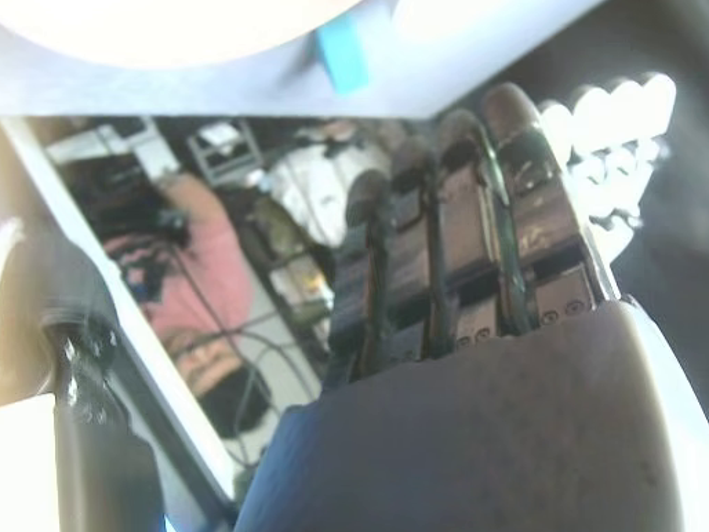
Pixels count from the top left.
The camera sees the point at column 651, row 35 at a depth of 68.4 centimetres.
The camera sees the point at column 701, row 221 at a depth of 71.0 centimetres.
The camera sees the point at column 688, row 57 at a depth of 66.6 centimetres.
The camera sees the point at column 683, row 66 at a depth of 67.2 centimetres.
